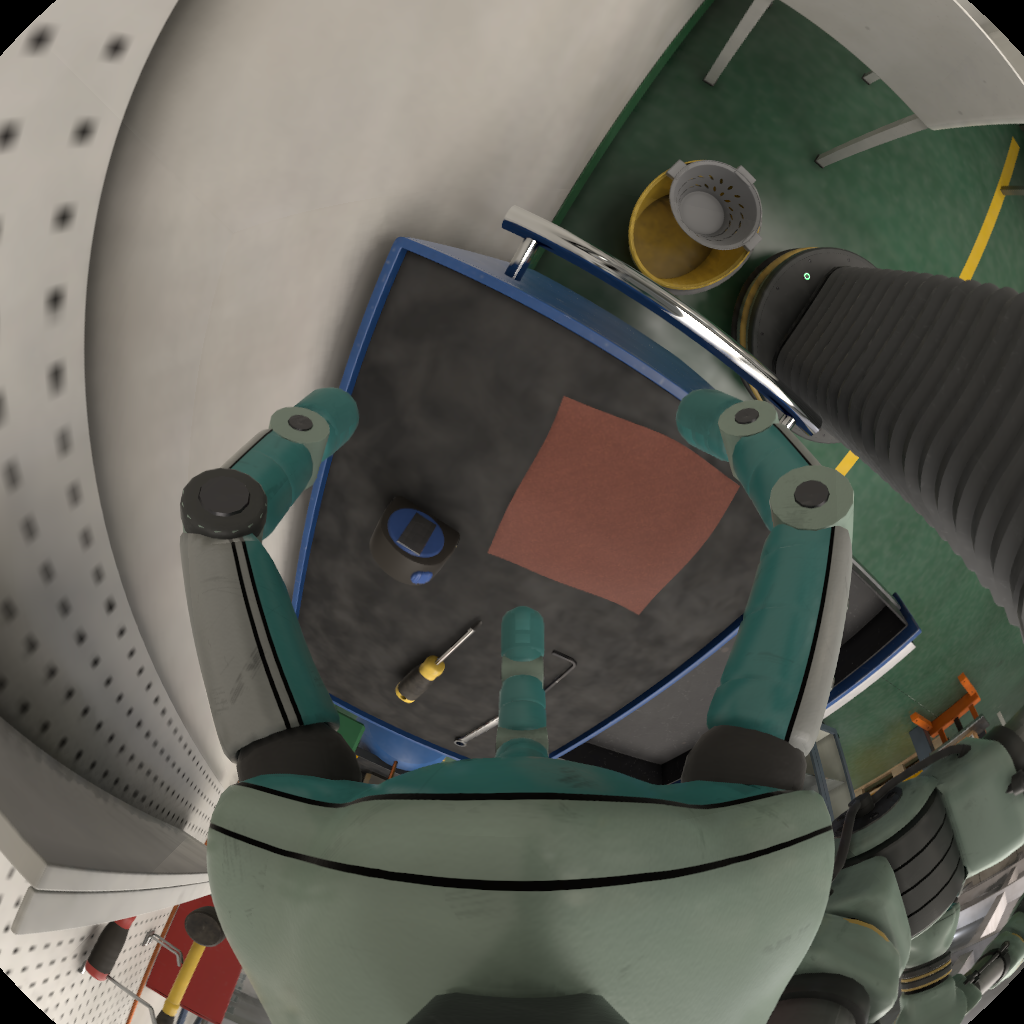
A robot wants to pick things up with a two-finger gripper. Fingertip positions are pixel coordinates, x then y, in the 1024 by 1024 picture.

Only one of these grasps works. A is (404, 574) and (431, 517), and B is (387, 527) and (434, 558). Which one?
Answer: A

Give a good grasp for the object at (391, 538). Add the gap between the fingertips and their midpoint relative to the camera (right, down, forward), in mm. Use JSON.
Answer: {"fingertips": [[370, 514], [451, 570]], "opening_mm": 87, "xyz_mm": [-89, 27, 355]}

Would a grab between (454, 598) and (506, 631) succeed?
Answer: No

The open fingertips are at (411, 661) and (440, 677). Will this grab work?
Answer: Yes

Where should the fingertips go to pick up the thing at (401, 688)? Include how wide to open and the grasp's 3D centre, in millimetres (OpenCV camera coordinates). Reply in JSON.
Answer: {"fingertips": [[423, 648], [454, 666]], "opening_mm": 46, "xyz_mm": [-90, 181, 486]}

